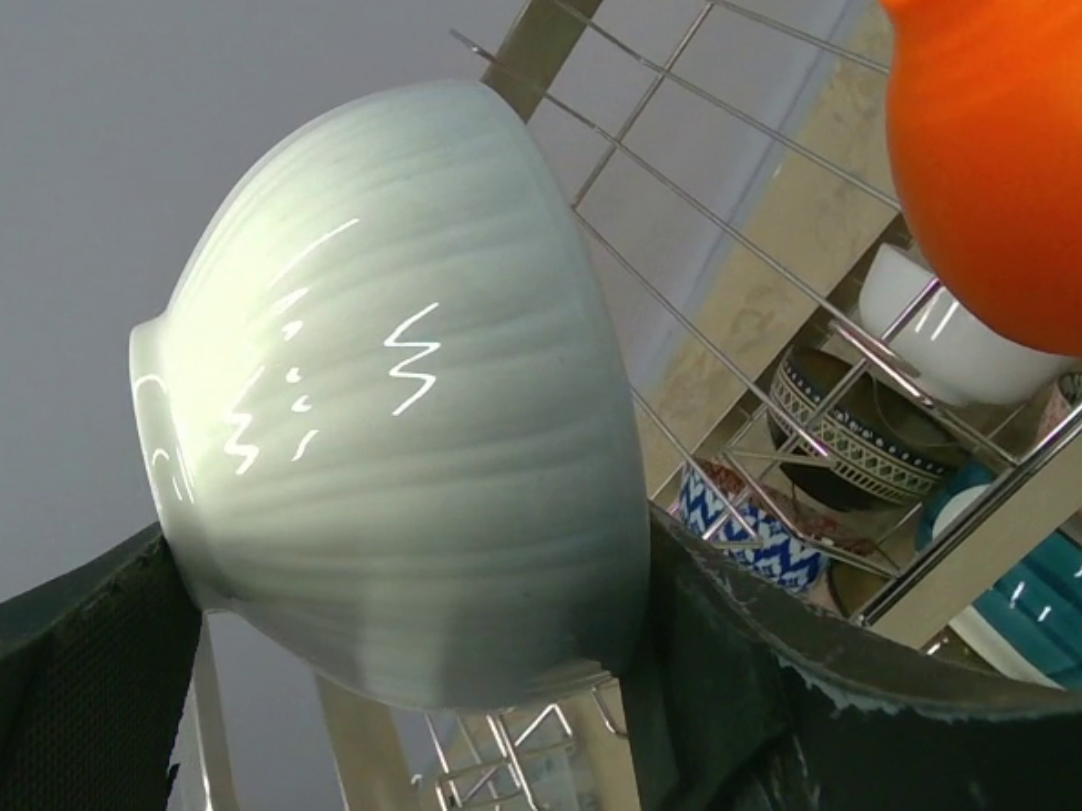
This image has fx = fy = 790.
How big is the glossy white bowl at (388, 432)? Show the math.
True size ~ 8.9 cm
Edge pixels: (311, 123), (457, 708)
Apparent size = sqrt((457 - 311)**2 + (708 - 123)**2) = 603 px
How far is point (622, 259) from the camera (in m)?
0.62
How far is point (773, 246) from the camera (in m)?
0.62
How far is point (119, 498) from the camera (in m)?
0.57
